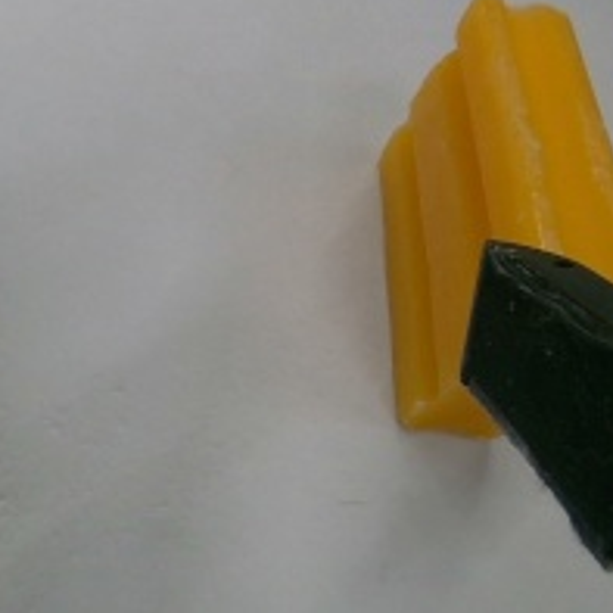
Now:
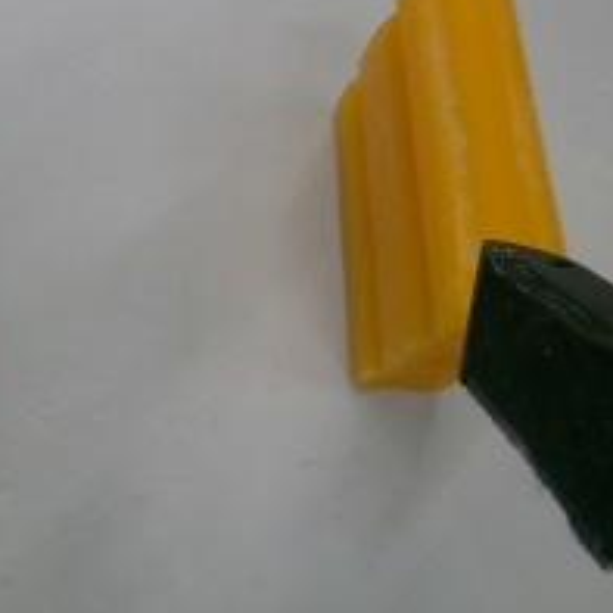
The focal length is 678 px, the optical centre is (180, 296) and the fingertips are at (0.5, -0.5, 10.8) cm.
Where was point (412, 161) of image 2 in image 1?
[475, 175]
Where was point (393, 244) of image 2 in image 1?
[453, 261]
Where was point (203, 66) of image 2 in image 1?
[251, 105]
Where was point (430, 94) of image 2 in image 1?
[498, 107]
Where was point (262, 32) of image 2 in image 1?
[309, 81]
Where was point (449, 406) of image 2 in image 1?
[505, 456]
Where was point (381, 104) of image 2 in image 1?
[437, 132]
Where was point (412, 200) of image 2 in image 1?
[476, 212]
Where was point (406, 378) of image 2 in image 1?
[457, 415]
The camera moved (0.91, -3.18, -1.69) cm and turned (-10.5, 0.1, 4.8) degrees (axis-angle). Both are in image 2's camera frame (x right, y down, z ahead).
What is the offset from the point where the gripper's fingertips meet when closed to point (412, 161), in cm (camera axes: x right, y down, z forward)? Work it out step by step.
In image 1: (475, 175)
Lens distortion: small
With the camera's turn undone = (475, 175) rotated by (10.5, -0.1, -4.8) degrees = (473, 15)
Parallax in y = 15 − 161 = -146 px
Pixels from centre = 15 − 296 = -281 px
Depth = (focal length × move down − pixels from centre × move ahead) ÷ parallax = (678 × (-3.18) − (-281) × (-1.69)) ÷ (-146) = (-2156.04 − 474.89) ÷ (-146) = -2630.93 ÷ (-146) = 18.0 cm
Right of the camera = (x − centre x) × depth ÷ focal length = (412 − 180) × 18.0 ÷ 678 = 6.2 cm
Down from the camera = (y − centre y) × depth ÷ focal length = (161 − 296) × 18.0 ÷ 678 = -3.6 cm
From the fingertips = (right, down, depth) − fingertips = (6.2, -3.6, 18.0) − (0.5, -0.5, 10.8) = (5.7, -3.1, 7.2) cm
Between the fingers? no
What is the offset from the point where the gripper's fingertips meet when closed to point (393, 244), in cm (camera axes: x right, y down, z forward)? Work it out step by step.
In image 1: (453, 261)
Lens distortion: small
With the camera's turn undone = (453, 261) rotated by (10.5, -0.1, -4.8) degrees = (450, 110)
Parallax in y = 110 − 244 = -134 px
Pixels from centre = 110 − 296 = -186 px
Depth = (focal length × move down − pixels from centre × move ahead) ÷ parallax = (678 × (-3.18) − (-186) × (-1.69)) ÷ (-134) = (-2156.04 − 314.34) ÷ (-134) = -2470.38 ÷ (-134) = 18.4 cm
Right of the camera = (x − centre x) × depth ÷ focal length = (393 − 180) × 18.4 ÷ 678 = 5.8 cm
Down from the camera = (y − centre y) × depth ÷ focal length = (244 − 296) × 18.4 ÷ 678 = -1.4 cm
From the fingertips = (right, down, depth) − fingertips = (5.8, -1.4, 18.4) − (0.5, -0.5, 10.8) = (5.3, -0.9, 7.6) cm
Between the fingers? no
